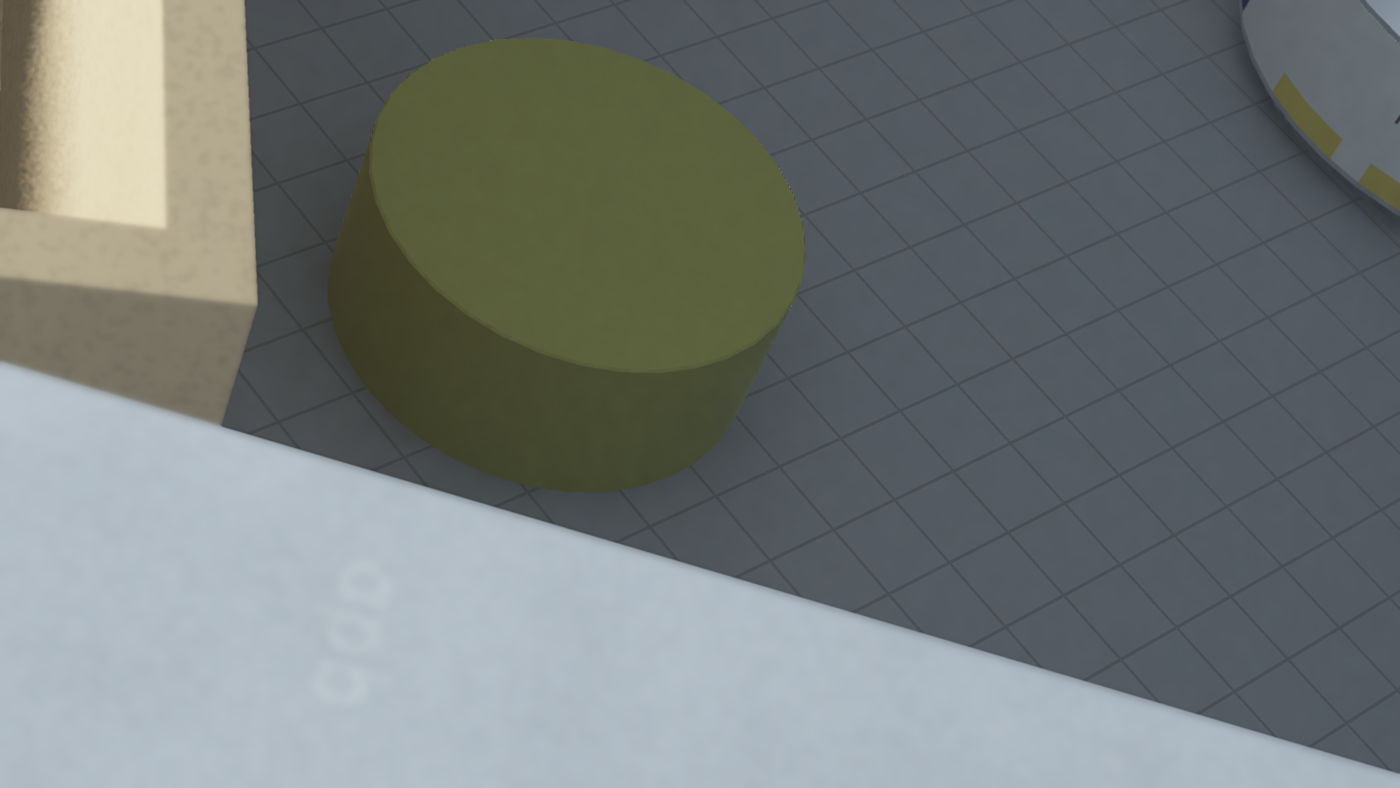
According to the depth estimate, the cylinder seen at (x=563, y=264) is 37.1 centimetres from the camera.
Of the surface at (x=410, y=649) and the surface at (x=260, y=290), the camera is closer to the surface at (x=410, y=649).
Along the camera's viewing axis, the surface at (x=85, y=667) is 15.3 centimetres out.
